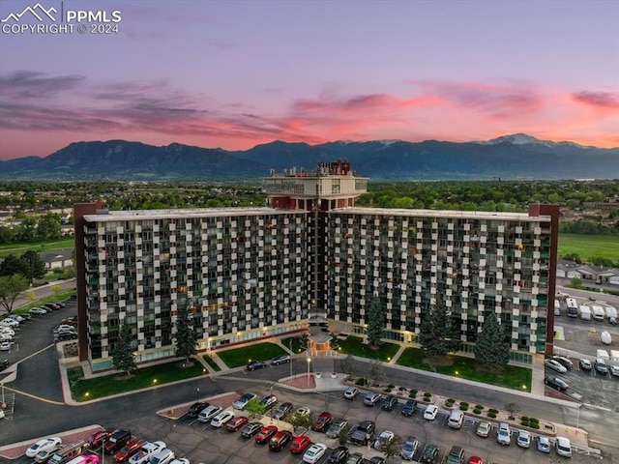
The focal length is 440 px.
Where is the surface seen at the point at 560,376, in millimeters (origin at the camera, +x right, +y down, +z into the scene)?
(41387, 23843, 71812)

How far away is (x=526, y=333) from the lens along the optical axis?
74.9 metres

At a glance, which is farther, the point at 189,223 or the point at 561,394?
the point at 189,223

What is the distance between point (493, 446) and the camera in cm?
5338

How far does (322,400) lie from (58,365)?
151ft

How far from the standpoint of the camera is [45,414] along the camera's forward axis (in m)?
59.2

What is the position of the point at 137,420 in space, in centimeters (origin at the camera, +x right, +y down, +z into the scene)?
(-2294, 2526, 5819)

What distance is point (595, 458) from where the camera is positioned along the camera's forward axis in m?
50.9

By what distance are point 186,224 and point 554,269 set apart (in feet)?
212

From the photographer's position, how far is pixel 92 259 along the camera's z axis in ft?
228

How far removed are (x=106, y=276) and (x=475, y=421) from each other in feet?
194

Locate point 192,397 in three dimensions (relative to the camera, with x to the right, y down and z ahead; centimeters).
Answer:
(-1728, 2459, 6456)

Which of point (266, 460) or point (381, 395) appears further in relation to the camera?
point (381, 395)

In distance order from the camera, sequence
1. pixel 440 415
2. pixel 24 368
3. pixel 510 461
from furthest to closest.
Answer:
1. pixel 24 368
2. pixel 440 415
3. pixel 510 461

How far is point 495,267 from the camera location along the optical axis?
76500mm

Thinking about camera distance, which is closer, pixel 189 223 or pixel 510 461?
pixel 510 461

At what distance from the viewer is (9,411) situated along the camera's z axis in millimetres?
59969

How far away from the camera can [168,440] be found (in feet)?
177

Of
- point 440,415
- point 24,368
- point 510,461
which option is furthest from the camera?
point 24,368

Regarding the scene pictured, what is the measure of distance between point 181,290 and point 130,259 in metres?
10.5

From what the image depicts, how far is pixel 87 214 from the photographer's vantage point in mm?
74500

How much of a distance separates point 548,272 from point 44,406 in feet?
266

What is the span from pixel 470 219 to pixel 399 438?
41297 mm
